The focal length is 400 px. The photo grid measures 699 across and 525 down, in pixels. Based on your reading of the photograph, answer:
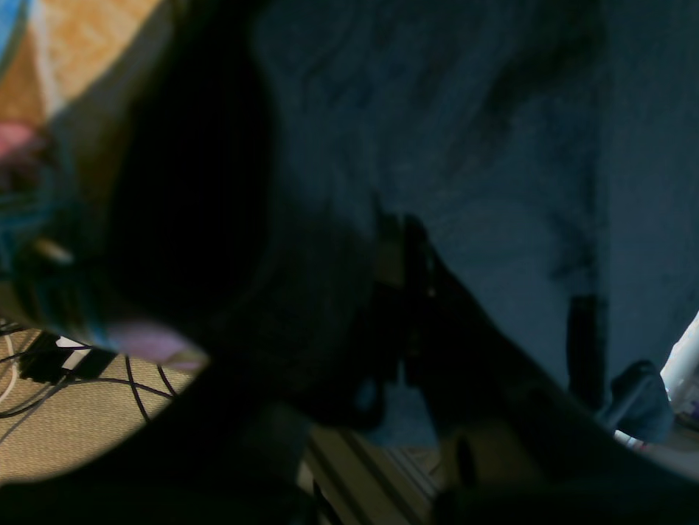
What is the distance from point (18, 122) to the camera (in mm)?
69

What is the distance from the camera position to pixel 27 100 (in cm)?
6.9

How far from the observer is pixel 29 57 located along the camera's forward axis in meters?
0.067

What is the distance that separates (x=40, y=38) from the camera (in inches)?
2.61
